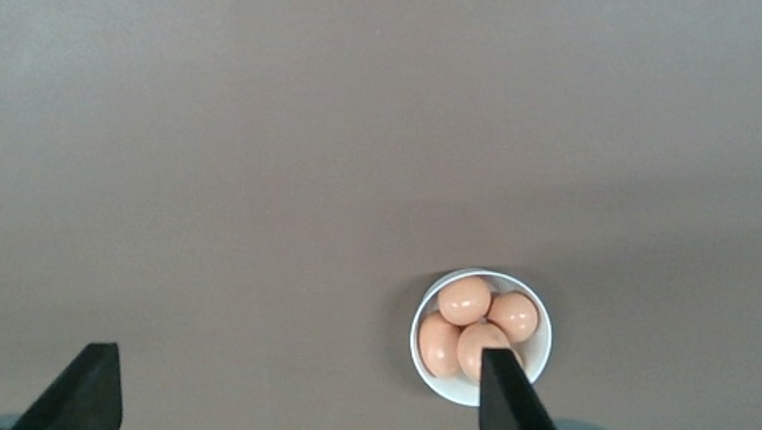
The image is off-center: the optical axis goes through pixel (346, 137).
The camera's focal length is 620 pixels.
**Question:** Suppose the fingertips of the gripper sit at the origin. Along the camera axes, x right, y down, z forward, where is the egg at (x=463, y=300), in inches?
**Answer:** (4.2, 2.9, 13.4)

